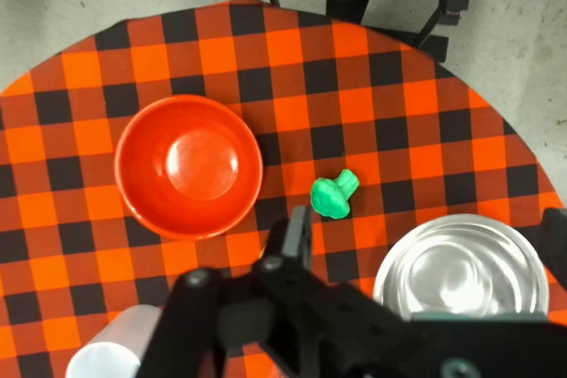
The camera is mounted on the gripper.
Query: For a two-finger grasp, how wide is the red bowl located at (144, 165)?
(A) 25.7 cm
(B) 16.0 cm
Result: B
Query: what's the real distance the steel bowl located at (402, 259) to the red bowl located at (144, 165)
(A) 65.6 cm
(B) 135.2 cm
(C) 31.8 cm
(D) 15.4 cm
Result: C
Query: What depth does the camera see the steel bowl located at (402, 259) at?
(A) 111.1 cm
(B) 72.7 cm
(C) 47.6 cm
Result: C
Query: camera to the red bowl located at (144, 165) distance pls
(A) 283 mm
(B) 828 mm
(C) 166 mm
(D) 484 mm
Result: D
